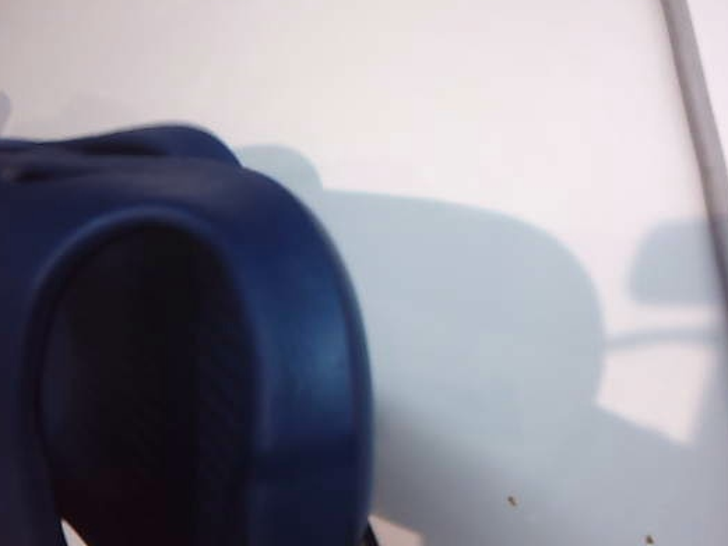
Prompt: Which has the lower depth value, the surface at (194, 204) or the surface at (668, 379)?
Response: Should be the surface at (194, 204).

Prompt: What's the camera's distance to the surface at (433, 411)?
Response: 235 millimeters or so.

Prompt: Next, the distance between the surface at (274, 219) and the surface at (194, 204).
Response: Best guess: 14 millimeters.

